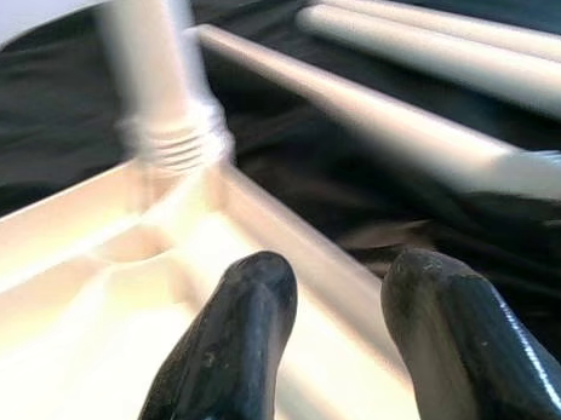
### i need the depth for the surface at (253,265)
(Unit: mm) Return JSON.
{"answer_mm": 89}

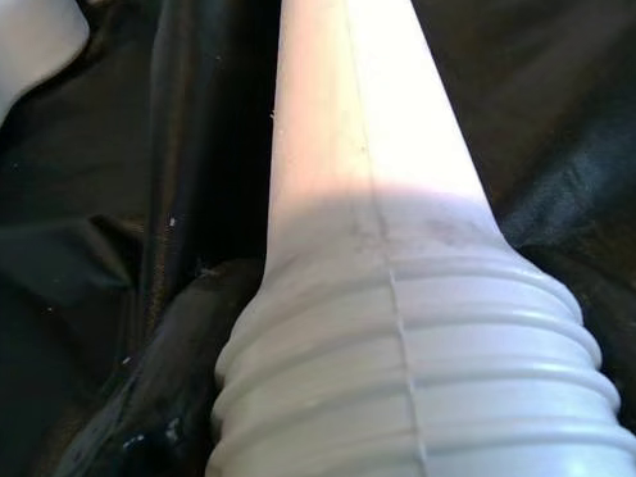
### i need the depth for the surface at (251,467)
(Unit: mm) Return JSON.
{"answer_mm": 56}

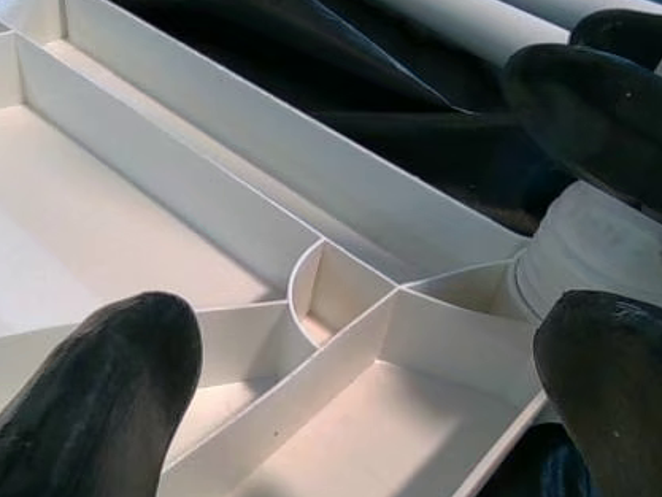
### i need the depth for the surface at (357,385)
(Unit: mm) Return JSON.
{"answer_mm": 200}

